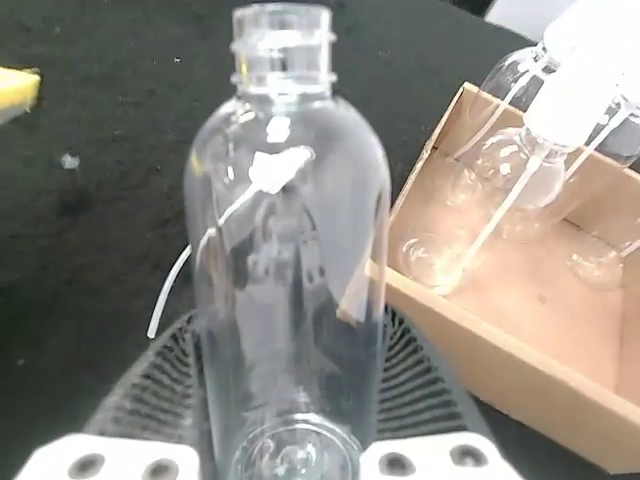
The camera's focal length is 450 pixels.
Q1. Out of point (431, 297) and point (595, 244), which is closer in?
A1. point (431, 297)

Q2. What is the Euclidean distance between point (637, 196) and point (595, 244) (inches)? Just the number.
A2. 1.4

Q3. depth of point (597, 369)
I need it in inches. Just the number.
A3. 8.9

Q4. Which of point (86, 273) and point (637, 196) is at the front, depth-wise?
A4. point (86, 273)

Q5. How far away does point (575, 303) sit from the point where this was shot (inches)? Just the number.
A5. 9.5

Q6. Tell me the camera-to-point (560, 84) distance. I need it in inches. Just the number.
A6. 5.8

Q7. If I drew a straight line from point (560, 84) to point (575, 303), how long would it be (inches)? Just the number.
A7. 5.5

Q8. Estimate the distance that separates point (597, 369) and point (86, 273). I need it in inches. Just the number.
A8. 9.8

